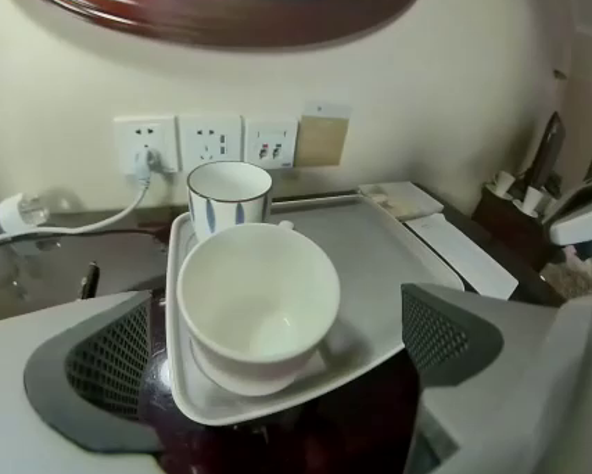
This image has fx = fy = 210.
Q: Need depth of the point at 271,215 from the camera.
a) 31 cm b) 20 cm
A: a
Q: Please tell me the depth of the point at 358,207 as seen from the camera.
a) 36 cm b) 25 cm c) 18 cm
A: a
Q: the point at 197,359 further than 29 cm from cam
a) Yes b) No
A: b
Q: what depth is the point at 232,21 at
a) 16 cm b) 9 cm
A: a
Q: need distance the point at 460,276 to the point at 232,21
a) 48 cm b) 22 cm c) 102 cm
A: a
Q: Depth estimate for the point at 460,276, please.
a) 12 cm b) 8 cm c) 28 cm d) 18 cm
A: c
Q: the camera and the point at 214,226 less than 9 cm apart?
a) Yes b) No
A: b
